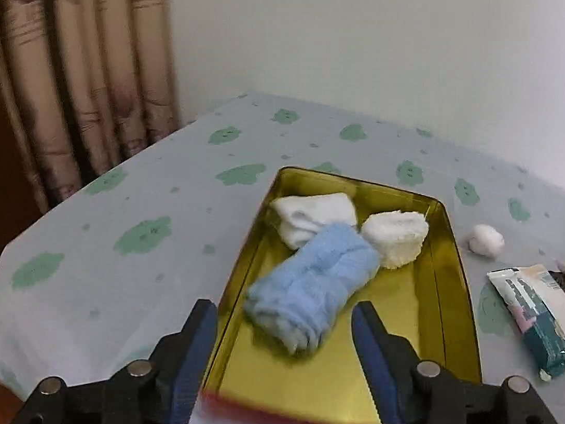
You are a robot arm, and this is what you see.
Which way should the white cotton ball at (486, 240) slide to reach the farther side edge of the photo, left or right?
left
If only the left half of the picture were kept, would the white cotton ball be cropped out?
yes
